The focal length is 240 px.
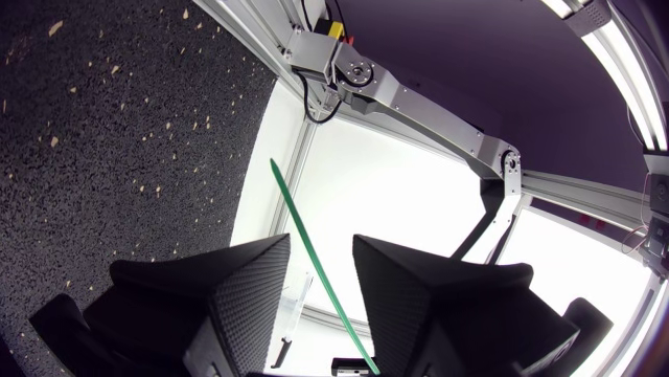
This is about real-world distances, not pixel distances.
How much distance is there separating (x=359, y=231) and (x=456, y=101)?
2.213 m

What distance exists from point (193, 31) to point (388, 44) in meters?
2.210

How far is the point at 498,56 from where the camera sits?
4.195ft

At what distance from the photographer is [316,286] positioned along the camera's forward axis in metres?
0.813

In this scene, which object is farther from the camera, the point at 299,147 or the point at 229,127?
the point at 299,147

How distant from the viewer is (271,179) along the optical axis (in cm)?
58.4

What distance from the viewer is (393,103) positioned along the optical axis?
0.306 meters

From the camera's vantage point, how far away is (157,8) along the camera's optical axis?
0.098m

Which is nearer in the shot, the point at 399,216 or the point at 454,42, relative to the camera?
the point at 399,216

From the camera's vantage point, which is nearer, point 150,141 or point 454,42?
point 150,141

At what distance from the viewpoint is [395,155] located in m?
0.723

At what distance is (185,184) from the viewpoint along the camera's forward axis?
217mm

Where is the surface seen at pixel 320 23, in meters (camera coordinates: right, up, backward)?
(-0.010, 0.347, -0.460)

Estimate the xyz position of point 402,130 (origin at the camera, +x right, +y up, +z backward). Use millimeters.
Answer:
(234, 138, -677)

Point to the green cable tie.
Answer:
(315, 263)

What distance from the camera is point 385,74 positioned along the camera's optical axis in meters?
0.295

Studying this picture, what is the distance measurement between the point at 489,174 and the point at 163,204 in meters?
0.425

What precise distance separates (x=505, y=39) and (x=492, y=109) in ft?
4.124
